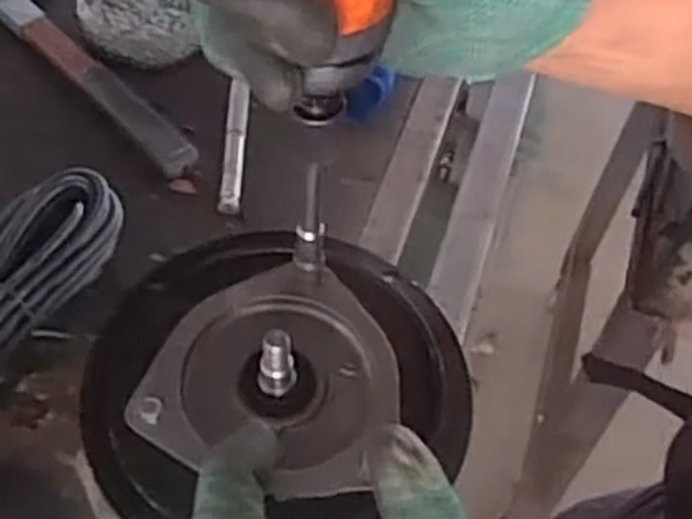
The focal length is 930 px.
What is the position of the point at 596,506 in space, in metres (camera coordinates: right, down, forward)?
(0.163, 0.161, 0.614)

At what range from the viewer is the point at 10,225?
681 millimetres

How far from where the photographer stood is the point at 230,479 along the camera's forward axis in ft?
0.982

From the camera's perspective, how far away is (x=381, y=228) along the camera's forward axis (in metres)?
0.741

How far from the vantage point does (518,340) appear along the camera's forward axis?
1720 mm

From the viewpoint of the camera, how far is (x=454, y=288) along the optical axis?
716 millimetres

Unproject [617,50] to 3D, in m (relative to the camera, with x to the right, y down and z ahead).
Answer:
(0.085, -0.065, 0.294)

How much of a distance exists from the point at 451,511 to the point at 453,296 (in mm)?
419

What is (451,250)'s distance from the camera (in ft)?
2.349

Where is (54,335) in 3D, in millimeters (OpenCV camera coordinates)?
(-211, 55, 662)

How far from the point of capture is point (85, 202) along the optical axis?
27.03 inches

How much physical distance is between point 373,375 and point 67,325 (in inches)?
14.64

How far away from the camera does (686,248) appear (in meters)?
0.915

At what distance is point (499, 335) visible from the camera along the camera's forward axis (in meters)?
1.722

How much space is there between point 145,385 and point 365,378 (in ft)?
0.273
